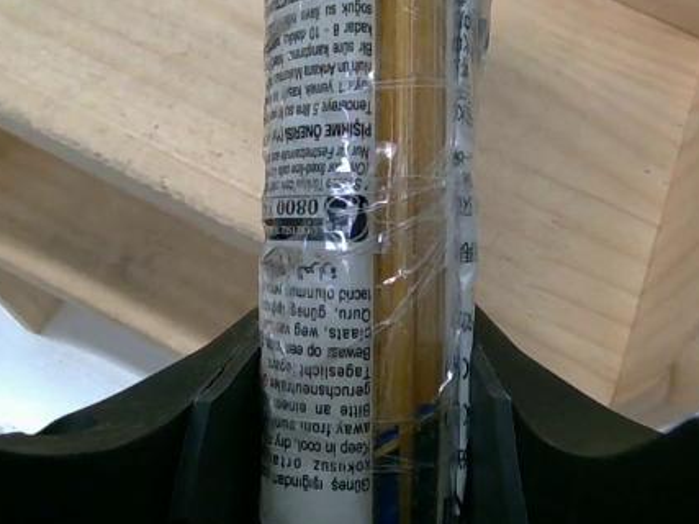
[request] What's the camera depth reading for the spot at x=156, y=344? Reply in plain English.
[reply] Roughly 42.4 cm.
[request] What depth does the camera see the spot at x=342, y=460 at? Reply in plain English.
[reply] About 9.5 cm from the camera.
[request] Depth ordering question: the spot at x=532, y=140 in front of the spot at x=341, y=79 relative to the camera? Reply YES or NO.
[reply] NO
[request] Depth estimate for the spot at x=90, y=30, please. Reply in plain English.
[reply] Close to 24.3 cm.
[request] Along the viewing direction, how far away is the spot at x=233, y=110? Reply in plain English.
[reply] 23.4 cm, roughly.
